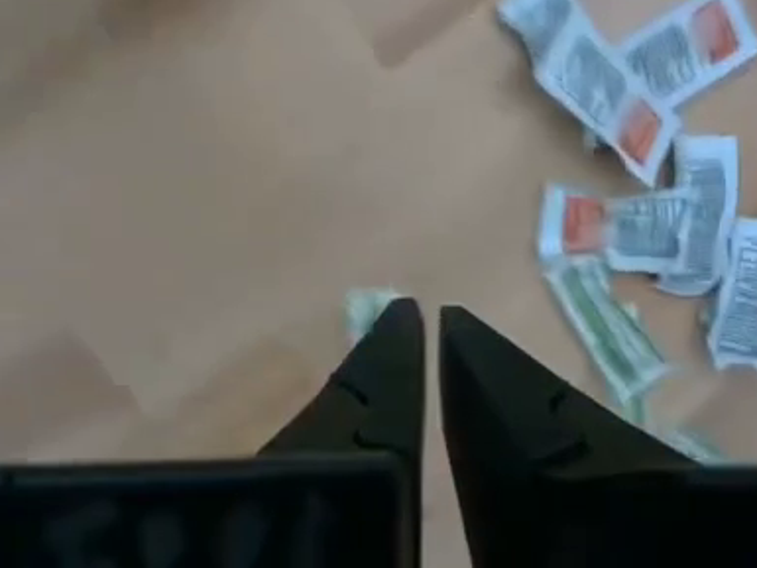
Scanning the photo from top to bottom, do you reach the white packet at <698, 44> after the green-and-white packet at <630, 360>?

No

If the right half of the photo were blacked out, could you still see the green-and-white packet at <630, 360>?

No

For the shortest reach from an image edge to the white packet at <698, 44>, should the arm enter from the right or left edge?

Right

